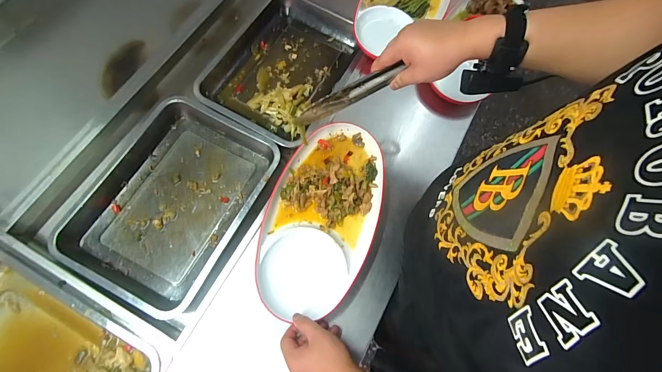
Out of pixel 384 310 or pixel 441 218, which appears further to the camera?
pixel 384 310

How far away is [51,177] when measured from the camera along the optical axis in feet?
1.744

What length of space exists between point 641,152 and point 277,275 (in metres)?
0.444

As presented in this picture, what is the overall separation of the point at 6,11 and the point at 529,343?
1.032 metres

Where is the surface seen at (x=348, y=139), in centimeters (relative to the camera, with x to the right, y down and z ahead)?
(3.4, -8.7, 58.5)

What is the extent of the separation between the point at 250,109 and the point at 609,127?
1.942 ft

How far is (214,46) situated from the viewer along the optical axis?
71.3 cm

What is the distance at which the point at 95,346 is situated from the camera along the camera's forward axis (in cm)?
48.9

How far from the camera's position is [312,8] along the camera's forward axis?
72.1cm

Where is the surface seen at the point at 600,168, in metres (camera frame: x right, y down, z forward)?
(0.173, -0.011, 0.198)

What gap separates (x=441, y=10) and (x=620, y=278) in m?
0.700

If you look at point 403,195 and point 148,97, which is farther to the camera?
point 148,97

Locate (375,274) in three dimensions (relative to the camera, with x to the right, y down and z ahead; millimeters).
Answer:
(77, 154, 535)

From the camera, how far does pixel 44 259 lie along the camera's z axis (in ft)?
1.593

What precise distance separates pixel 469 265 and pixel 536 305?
0.295 ft

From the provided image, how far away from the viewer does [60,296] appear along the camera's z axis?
0.471 metres

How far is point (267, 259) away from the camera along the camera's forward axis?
19.62 inches

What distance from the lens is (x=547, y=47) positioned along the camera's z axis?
35.1 cm

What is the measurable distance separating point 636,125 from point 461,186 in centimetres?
16.2

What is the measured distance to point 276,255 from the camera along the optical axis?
502 millimetres

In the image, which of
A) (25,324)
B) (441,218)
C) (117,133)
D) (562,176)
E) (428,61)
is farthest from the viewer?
(117,133)

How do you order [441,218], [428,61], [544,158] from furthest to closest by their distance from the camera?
[428,61]
[441,218]
[544,158]
